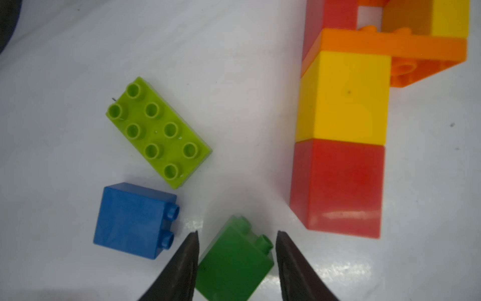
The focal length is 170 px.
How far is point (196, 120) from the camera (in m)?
0.112
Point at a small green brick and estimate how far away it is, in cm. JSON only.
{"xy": [174, 149], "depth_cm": 10.2}
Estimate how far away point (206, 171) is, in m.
0.111
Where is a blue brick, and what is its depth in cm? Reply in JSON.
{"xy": [139, 211], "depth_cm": 9.6}
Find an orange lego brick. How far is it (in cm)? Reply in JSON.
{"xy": [435, 53], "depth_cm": 7.6}
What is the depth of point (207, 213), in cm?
10.9
